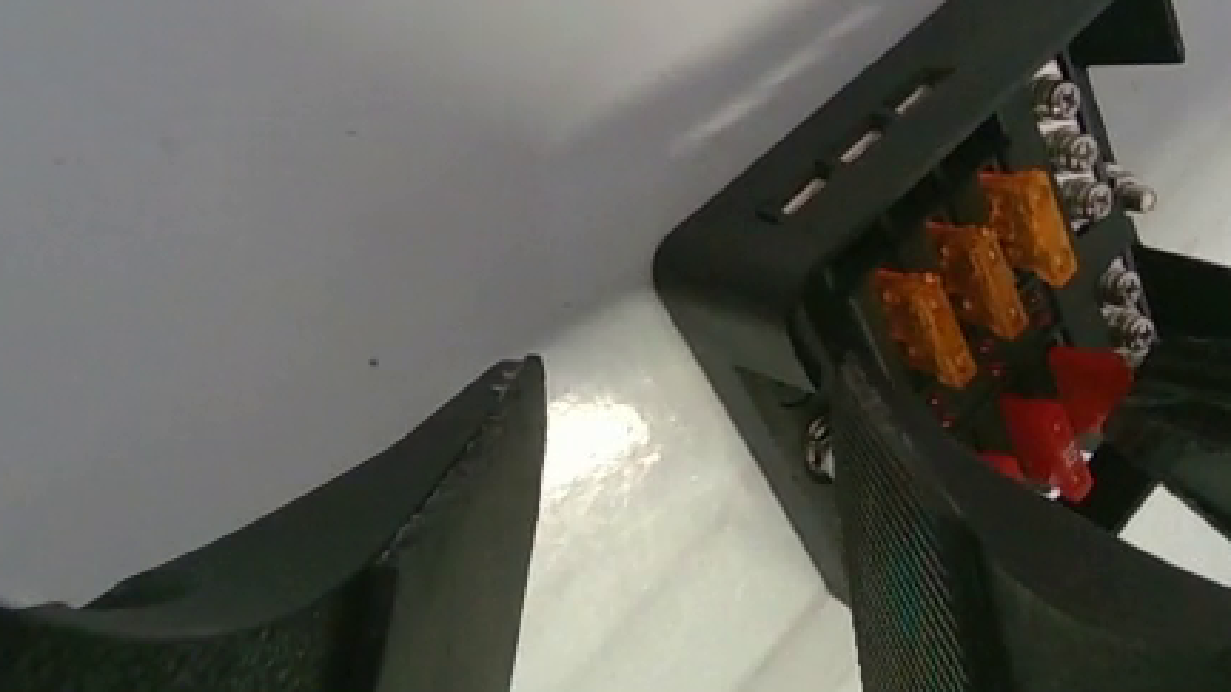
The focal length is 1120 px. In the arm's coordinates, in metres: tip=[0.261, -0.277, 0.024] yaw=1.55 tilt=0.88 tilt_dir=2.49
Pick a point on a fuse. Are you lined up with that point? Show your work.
Fuse: pixel (924, 326)
Going straight down, the gripper lands at: (586, 346)
Gap right in the picture ≈ 0.034 m
Gap up in the picture ≈ 0.005 m
Picture right, in the arm's axes = (cos(yaw), sin(yaw)) = (cos(1.55), sin(1.55)) = (0.021, 1.000)
Picture up, in the arm's axes = (-sin(yaw), cos(yaw)) = (-1.000, 0.021)
Move = gap right * picture right + gap up * picture up = 0.034 * (0.021, 1.000) + 0.005 * (-1.000, 0.021) = (-0.004, 0.034) m
New position = tip + move = (0.261, -0.277) + (-0.004, 0.034) = (0.257, -0.243) m
Distance to move = sqrt((-0.004)^2 + 0.034^2) = 0.034 m
Lined up (within 0.02 m)? 0.034 >= 0.02, so no
